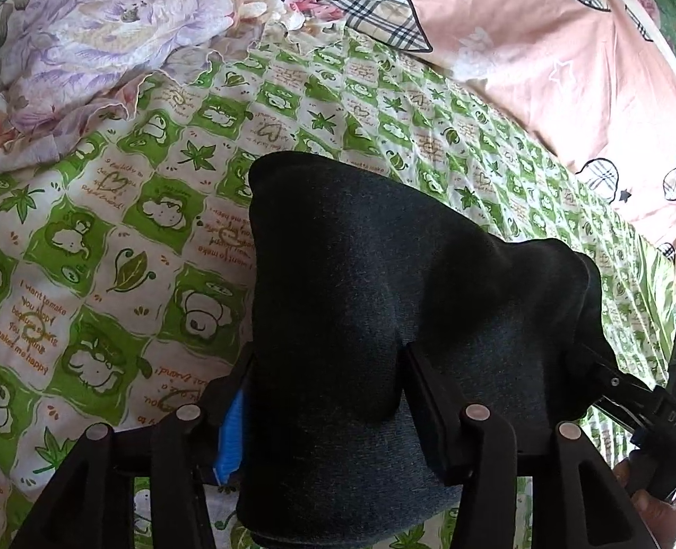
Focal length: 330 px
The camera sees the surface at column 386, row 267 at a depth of 12.0 centimeters.
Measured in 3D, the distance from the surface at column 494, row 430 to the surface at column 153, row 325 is 13.5 centimeters.
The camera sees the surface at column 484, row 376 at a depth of 12.3 centimeters.
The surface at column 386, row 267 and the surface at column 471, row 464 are 7.6 centimeters apart.
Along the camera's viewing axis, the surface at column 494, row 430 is 6.6 centimeters out.
